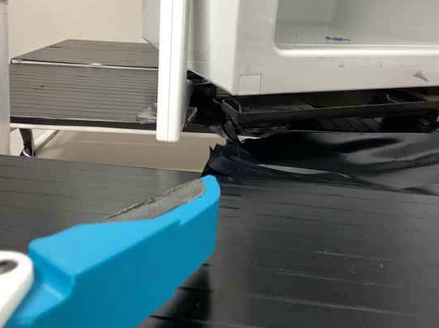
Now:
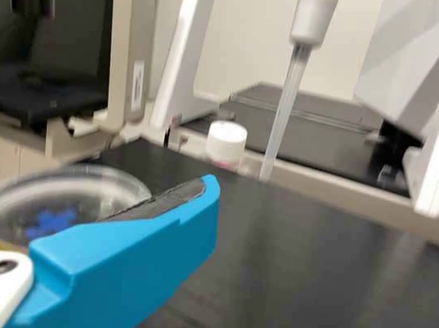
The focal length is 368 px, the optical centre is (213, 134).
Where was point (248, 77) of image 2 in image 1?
[63, 35]
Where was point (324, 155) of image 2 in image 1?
[95, 104]
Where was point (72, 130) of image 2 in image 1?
out of view
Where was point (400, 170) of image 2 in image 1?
hidden
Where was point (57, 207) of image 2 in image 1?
out of view
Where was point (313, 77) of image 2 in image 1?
[131, 24]
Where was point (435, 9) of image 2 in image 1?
out of view
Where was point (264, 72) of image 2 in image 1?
[78, 26]
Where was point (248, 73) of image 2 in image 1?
[61, 30]
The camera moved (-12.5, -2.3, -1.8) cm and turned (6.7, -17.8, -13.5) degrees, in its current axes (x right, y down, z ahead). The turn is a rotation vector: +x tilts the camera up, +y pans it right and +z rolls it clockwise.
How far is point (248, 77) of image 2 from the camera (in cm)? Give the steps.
Same point in image 1: (63, 35)
Lens distortion: small
Corrected for the turn = (63, 35) rotated by (-6.7, 17.8, 13.5) degrees = (206, 68)
Disparity in x = 206 - 248 = -42 px
Pixels from centre = 206 - 213 = -7 px
Depth = (focal length · move right - pixels from centre · move ahead) / disparity = (368 · (-12.5) - (-7) · (-1.8)) / (-42) = (-4600 - 12.6) / (-42) = -4612.6 / (-42) = 109.8 cm
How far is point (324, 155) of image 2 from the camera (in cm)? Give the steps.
Same point in image 1: (95, 104)
Lens distortion: small
Corrected for the turn = (95, 104) rotated by (-6.7, 17.8, 13.5) degrees = (217, 135)
Disparity in x = 217 - 324 = -107 px
Pixels from centre = 217 - 213 = 4 px
Depth = (focal length · move right - pixels from centre · move ahead) / disparity = (368 · (-12.5) - 4 · (-1.8)) / (-107) = (-4600 - (-7.2)) / (-107) = -4592.8 / (-107) = 42.9 cm
